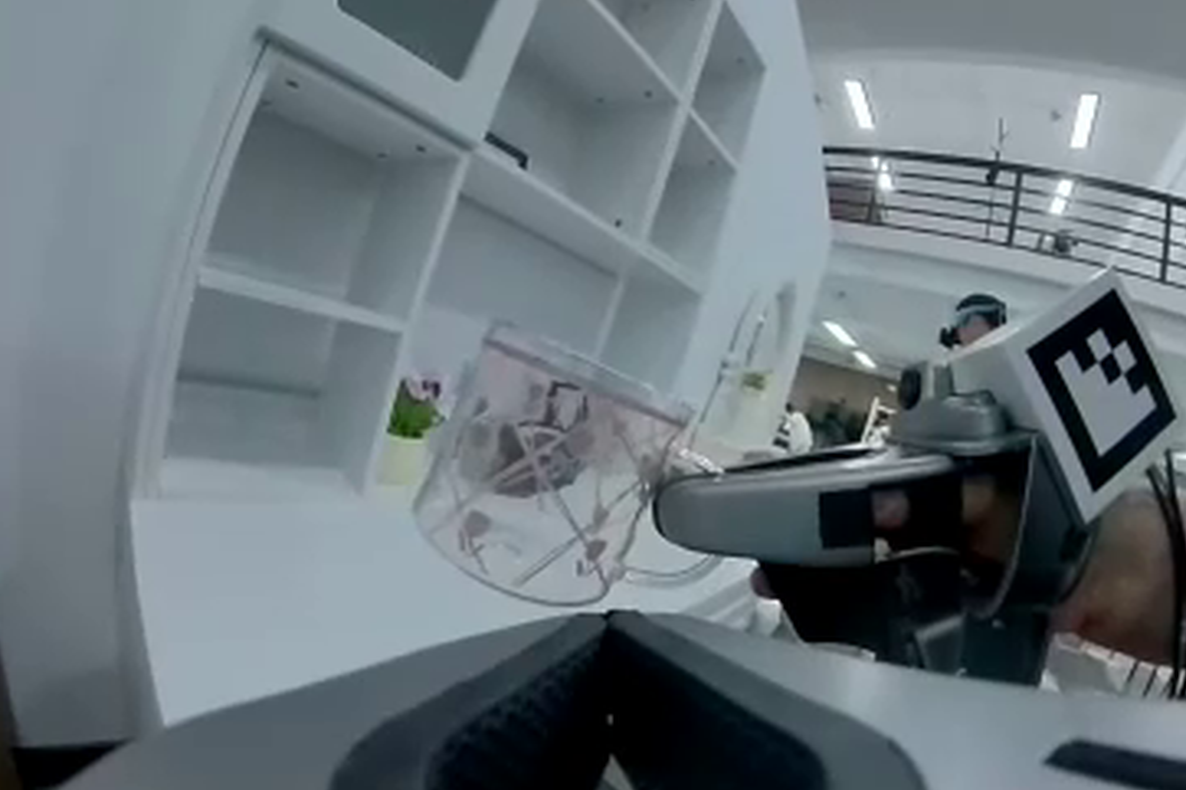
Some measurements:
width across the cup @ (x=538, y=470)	8 cm
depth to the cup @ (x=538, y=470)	15 cm
